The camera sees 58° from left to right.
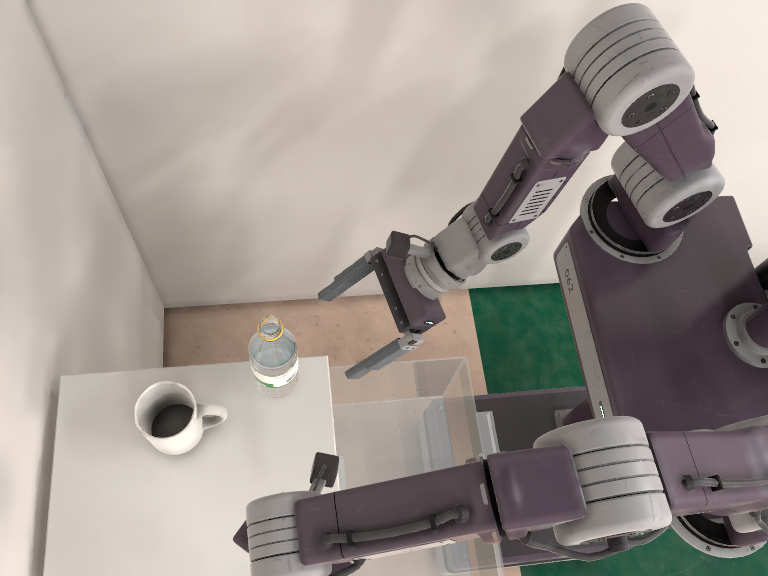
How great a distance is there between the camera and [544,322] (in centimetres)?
211.2

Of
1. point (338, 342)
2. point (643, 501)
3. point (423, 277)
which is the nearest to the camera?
point (643, 501)

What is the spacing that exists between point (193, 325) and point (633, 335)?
1.401 meters

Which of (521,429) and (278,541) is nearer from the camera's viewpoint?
(278,541)

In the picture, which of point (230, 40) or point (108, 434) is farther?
point (230, 40)

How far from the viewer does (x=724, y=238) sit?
0.979m

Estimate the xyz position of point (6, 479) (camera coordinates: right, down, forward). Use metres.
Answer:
(-0.463, 0.235, 0.857)

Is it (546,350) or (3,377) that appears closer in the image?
(3,377)

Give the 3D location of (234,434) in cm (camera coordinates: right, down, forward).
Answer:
(-21.4, 21.0, 100.2)

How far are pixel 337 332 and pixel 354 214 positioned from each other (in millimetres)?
476

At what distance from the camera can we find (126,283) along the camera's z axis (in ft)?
5.130

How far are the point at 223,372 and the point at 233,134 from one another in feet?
1.743

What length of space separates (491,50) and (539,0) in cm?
12.2

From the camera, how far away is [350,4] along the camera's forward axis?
1.105 metres

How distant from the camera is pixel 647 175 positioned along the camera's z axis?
2.791 ft

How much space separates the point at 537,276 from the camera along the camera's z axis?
6.943ft

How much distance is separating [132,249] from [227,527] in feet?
2.947

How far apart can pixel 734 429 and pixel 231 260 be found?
1.346 meters

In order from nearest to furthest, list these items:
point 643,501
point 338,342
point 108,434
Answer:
1. point 643,501
2. point 108,434
3. point 338,342

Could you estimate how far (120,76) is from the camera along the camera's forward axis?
1186mm

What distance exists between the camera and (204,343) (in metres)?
1.980

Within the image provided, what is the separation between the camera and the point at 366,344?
202.6cm

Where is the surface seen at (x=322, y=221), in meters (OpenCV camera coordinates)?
(-0.148, -0.160, 1.686)
